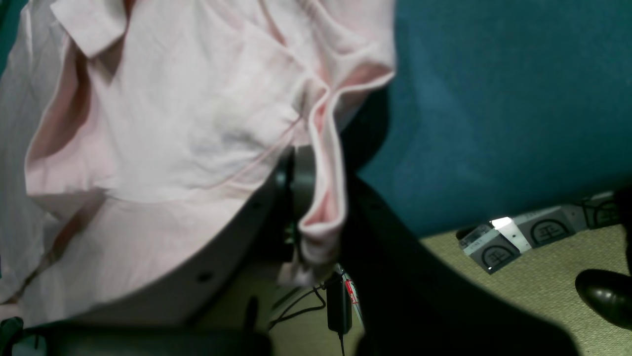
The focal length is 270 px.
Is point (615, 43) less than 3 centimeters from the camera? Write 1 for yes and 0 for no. 0
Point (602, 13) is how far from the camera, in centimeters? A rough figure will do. Approximately 8 centimeters.
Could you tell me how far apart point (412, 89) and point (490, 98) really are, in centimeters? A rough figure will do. Approximately 3 centimeters.
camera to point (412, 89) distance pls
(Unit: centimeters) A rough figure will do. Approximately 10 centimeters.
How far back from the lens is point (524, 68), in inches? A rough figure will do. Approximately 3 inches.
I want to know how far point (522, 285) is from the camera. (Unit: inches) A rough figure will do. Approximately 29 inches.
